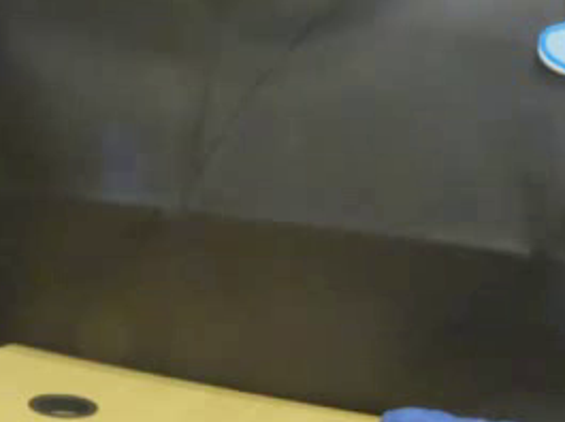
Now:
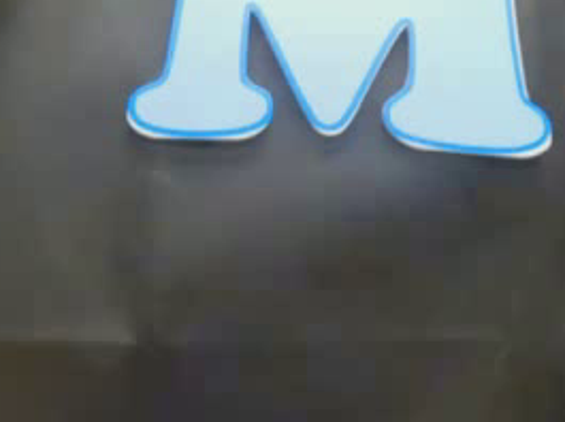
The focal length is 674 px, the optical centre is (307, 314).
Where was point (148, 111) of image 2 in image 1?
[557, 49]
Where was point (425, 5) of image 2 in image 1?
out of view
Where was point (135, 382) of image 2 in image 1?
[519, 295]
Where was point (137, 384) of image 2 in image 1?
[521, 297]
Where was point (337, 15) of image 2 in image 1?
out of view
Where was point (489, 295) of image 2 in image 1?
out of view
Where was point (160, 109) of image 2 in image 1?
out of view
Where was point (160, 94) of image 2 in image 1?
out of view
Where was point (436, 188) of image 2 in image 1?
out of view
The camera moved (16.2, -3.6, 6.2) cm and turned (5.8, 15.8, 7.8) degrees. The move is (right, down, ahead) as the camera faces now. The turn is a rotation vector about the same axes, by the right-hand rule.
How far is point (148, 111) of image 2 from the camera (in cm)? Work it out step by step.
In image 1: (557, 49)
Lens distortion: too large to triangulate
Depth by eye ≈ 52.7 cm
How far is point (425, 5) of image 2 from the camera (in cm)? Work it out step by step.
In image 1: out of view, so can't triangulate
Depth by eye ≈ 55.3 cm
